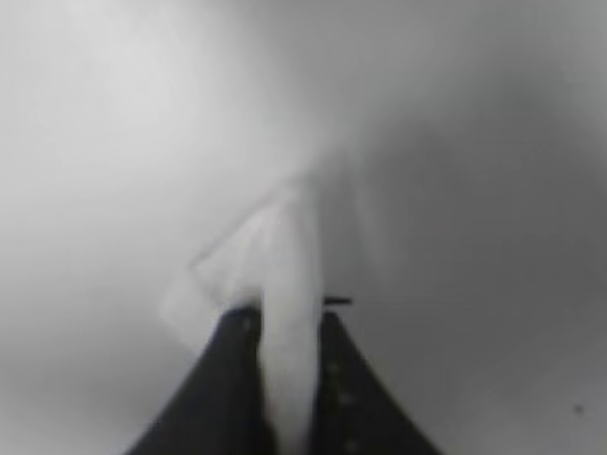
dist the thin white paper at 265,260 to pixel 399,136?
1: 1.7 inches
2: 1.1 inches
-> 2: 1.1 inches
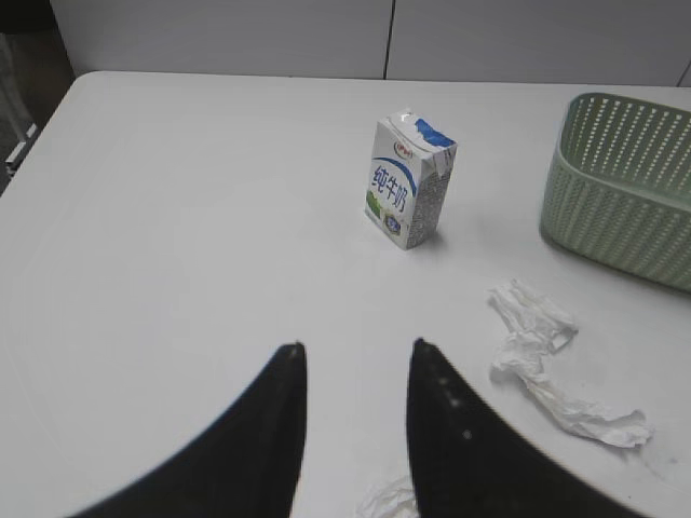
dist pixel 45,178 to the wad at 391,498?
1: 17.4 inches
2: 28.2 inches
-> 1: 17.4 inches
